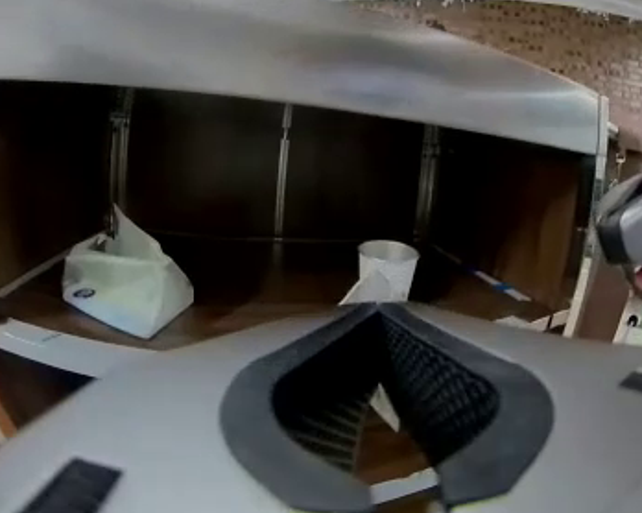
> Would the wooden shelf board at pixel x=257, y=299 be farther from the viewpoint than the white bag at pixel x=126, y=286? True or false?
True.
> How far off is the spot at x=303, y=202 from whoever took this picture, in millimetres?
599
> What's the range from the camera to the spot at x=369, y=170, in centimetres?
60.0
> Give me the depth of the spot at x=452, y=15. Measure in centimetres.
146.2
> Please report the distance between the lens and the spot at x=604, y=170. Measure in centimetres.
22.8
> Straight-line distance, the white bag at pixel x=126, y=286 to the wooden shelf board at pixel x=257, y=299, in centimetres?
15.8
